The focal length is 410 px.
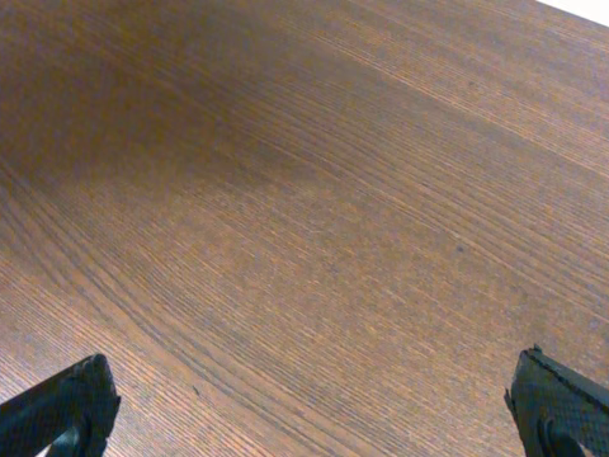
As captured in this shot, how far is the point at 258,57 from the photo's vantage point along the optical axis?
0.365m

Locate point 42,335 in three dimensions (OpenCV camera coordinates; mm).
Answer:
(-174, 71, 277)

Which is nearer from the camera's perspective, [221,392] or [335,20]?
[221,392]

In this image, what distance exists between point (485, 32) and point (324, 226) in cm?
23.8

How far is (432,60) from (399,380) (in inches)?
10.43

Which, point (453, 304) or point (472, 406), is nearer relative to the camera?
point (472, 406)

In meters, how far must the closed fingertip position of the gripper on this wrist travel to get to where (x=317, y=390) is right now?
0.172

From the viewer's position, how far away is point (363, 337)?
0.264m

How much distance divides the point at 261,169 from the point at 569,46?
0.949 ft

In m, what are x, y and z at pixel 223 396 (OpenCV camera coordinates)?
(-0.050, 0.104, 0.255)

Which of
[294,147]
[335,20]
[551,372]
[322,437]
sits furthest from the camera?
[335,20]

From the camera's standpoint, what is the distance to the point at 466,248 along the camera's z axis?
28.4cm

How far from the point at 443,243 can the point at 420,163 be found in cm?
6.7

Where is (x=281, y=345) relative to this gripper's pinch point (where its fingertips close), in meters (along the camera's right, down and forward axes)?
(-0.017, 0.042, 0.170)

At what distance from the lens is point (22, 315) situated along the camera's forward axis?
28.3 centimetres

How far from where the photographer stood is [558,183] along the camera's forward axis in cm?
29.9

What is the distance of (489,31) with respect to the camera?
0.362m

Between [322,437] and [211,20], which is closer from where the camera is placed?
[322,437]

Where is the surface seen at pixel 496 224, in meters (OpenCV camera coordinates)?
(0.137, -0.003, 0.289)

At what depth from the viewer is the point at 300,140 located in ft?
1.075

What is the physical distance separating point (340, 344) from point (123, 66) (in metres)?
0.305

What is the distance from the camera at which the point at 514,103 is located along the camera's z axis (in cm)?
33.0

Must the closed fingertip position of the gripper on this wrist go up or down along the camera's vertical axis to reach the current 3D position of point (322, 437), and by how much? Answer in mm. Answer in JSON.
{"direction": "down", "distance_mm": 90}

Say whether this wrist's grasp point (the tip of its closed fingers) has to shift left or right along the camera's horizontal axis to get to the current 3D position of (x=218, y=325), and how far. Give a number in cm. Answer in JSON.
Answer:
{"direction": "left", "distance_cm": 5.8}

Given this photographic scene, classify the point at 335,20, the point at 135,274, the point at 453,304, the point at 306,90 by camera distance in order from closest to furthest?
the point at 453,304, the point at 135,274, the point at 306,90, the point at 335,20

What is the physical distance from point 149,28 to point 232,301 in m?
0.277

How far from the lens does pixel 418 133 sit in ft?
1.061
